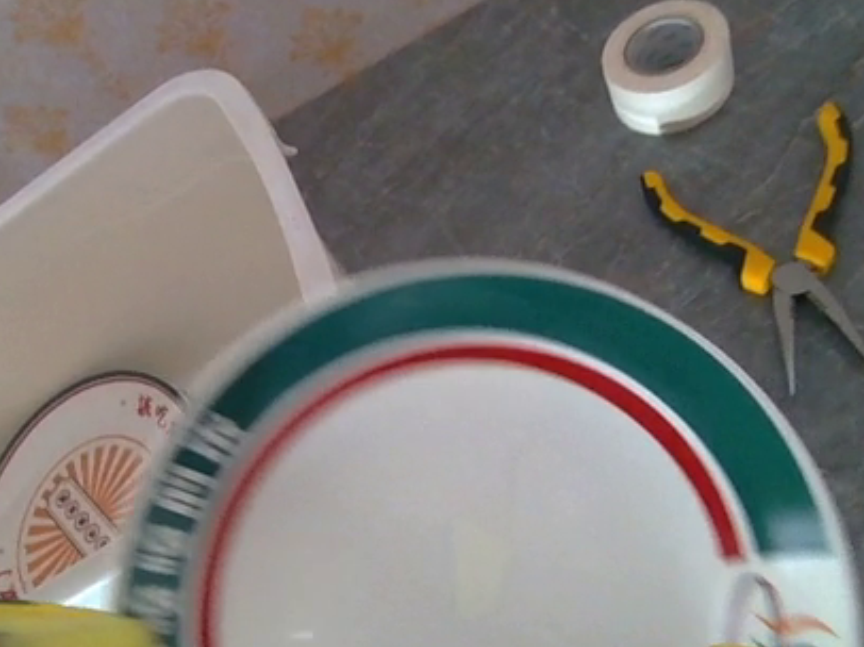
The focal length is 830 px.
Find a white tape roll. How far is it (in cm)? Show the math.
Position in the image: (667, 58)
Endpoints: (668, 1), (668, 133)
Apparent span = 133 - 1 = 132 px
Actual span: about 7.4 cm
Depth = focal length * actual span / apparent span = 830 * 7.4 / 132 = 46.5 cm
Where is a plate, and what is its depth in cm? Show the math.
Position in the image: (458, 518)
Endpoints: (124, 575), (852, 575)
Apparent span = 852 - 124 = 728 px
Actual span: about 17.1 cm
Depth = focal length * actual span / apparent span = 830 * 17.1 / 728 = 19.5 cm
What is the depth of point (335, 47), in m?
0.607
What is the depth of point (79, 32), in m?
0.557
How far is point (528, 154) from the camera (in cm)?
51.5
